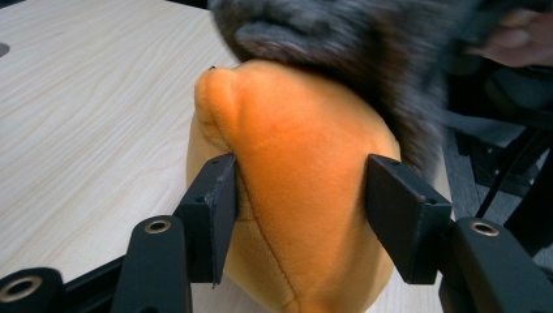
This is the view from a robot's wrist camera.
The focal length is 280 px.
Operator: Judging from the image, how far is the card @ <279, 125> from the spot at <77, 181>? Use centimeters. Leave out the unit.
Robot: Not in the image
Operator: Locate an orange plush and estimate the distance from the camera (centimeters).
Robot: <300, 150>, 9.3 cm
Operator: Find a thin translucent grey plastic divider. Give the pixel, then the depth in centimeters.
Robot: No thin translucent grey plastic divider in this image
